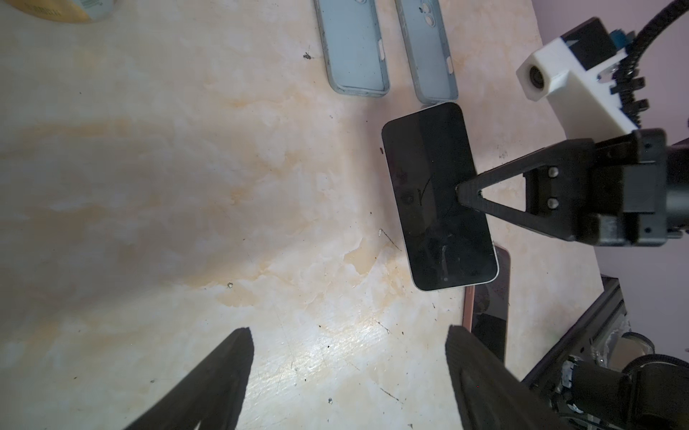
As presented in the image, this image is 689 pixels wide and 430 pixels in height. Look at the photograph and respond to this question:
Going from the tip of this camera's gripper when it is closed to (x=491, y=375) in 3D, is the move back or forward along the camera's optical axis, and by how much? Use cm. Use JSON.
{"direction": "back", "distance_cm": 2.6}

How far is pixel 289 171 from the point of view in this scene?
0.694 ft

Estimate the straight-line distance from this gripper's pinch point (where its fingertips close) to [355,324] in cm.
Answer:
13.9

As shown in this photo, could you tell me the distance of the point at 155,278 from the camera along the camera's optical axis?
0.159 metres

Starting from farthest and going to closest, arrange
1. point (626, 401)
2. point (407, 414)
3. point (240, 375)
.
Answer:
point (626, 401) → point (407, 414) → point (240, 375)

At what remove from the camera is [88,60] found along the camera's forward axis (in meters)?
0.157

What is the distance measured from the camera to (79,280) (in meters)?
0.142

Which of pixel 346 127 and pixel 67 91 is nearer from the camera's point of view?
pixel 67 91

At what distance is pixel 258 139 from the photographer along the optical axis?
0.203 meters

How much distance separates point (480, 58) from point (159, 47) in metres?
0.431

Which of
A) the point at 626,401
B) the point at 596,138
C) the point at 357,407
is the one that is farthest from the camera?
the point at 626,401

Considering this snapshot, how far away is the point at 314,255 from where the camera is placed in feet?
0.699

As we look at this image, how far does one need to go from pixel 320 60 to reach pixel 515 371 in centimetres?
44.2

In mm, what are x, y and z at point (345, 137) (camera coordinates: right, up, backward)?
(-2, 65, -245)

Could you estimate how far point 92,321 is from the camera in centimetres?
14.2

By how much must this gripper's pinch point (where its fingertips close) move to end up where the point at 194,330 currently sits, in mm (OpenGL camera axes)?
(-105, -30, -70)

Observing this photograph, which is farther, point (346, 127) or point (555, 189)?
point (346, 127)

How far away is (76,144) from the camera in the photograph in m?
0.149

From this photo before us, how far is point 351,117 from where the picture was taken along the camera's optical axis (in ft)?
0.826

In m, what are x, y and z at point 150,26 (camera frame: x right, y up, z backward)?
(-0.144, 0.123, -0.176)

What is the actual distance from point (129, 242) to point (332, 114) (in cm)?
18.7

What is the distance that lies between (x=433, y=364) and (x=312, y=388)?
13.9 centimetres

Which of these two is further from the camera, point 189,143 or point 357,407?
point 357,407

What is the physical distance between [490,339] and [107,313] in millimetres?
371

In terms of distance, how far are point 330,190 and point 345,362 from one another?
5.75 inches

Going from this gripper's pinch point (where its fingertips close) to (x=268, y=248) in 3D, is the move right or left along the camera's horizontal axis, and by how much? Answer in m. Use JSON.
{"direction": "left", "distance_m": 0.063}

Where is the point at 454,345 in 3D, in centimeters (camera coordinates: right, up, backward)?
(4.0, -4.9, -9.0)
